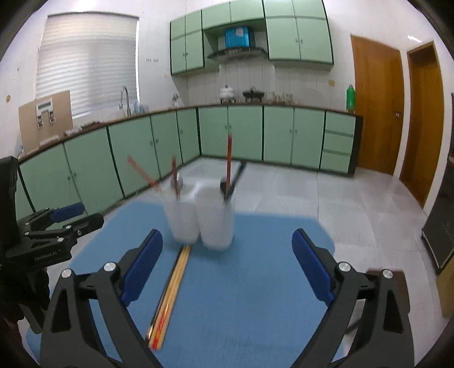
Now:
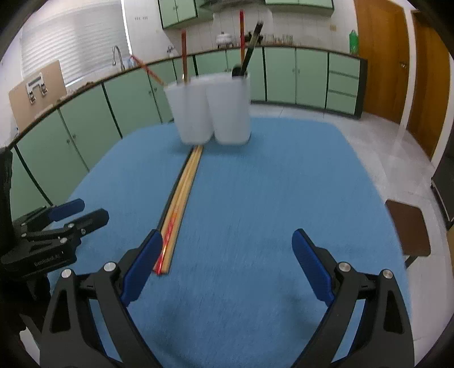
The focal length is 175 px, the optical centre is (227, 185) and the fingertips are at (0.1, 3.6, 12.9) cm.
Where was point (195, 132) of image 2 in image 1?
[184, 231]
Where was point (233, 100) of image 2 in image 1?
[217, 218]
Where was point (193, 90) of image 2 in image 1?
[184, 205]
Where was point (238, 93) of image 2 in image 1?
[222, 215]
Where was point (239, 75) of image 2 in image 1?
[224, 198]
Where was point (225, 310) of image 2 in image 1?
out of view
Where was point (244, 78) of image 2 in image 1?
[228, 202]
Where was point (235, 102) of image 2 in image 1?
[220, 220]
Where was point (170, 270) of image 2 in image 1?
[162, 348]
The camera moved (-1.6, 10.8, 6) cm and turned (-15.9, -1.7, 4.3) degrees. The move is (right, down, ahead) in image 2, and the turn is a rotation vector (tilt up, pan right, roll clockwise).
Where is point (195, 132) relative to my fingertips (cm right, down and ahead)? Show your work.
Match in image 1: (184, 231)
Lens distortion: too large to triangulate
Depth ≈ 31.5 cm
Right of the camera ≈ -6.2 cm
Down from the camera ≈ -10.1 cm
Offset = (right, down, depth) − fingertips = (-6.2, -10.1, 31.5) − (0.1, 3.6, 12.9) = (-6.3, -13.7, 18.6) cm
If I closed now, would that point be between the fingertips? no
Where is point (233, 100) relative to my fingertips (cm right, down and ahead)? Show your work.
Match in image 1: (217, 218)
Lens distortion: too large to triangulate
Depth ≈ 25.3 cm
Right of the camera ≈ 0.9 cm
Down from the camera ≈ -13.5 cm
Offset = (right, down, depth) − fingertips = (0.9, -13.5, 25.3) − (0.1, 3.6, 12.9) = (0.8, -17.1, 12.4) cm
If I closed now, would that point be between the fingertips? no
